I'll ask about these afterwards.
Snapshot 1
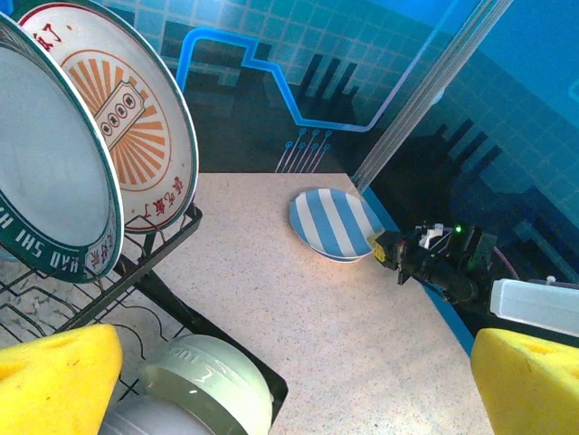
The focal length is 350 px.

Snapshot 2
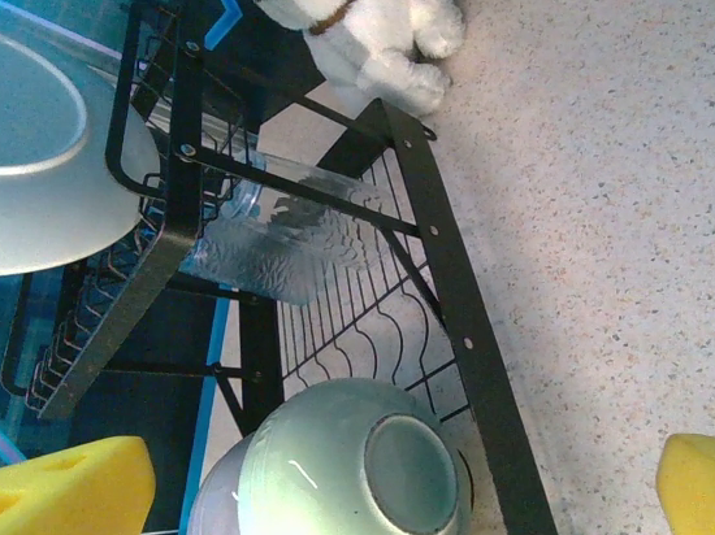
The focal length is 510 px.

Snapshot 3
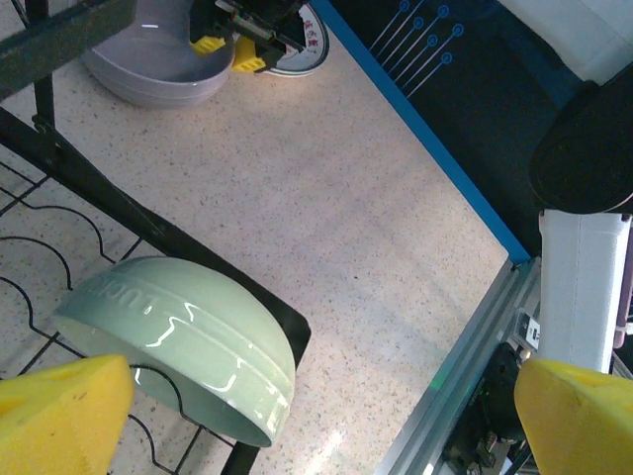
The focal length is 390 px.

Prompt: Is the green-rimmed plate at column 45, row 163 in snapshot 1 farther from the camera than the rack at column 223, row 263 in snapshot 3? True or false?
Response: false

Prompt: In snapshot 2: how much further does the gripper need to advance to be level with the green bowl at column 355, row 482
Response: ~4.9 inches

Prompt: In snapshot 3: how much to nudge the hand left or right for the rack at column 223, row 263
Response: left 3.2 inches

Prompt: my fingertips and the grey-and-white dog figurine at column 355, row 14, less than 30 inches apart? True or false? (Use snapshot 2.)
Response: true

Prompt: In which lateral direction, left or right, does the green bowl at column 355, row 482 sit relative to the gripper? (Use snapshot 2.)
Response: left

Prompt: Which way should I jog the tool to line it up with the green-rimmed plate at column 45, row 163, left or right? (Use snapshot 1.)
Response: left

